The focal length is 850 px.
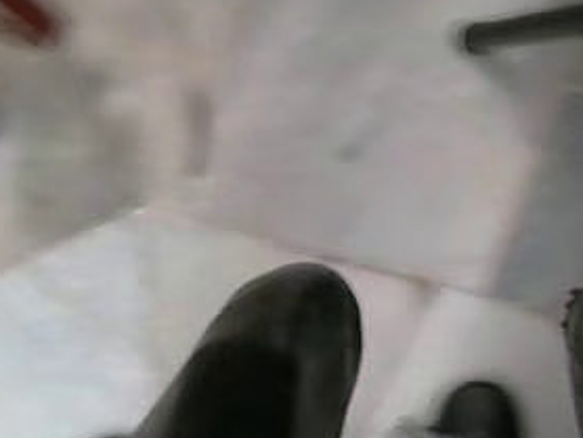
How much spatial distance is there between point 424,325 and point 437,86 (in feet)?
0.610

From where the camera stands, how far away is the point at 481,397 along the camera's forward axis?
60.9 centimetres

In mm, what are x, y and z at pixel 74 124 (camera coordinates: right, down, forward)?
(-174, -76, 728)

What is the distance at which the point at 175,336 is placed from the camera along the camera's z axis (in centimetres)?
68.6

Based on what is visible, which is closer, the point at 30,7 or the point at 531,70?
the point at 30,7

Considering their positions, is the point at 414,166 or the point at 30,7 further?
the point at 414,166

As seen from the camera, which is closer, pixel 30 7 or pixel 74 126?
pixel 30 7

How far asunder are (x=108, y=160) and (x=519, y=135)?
1.080ft

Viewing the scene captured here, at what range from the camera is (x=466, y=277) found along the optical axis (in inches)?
25.14

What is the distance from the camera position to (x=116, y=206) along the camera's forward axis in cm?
71.1

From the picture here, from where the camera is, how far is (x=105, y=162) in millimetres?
718

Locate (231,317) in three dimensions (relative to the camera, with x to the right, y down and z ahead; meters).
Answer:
(-0.005, 0.009, 0.082)

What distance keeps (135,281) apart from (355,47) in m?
0.255

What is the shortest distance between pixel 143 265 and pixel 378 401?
216 mm

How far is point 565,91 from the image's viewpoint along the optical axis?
63.8 centimetres

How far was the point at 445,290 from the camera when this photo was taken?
641mm

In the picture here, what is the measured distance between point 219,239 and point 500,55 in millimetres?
263

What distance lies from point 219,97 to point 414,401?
286mm

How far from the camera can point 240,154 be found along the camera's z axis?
69.3 centimetres

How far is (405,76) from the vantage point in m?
0.668

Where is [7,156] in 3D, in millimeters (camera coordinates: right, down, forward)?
(-229, -51, 738)
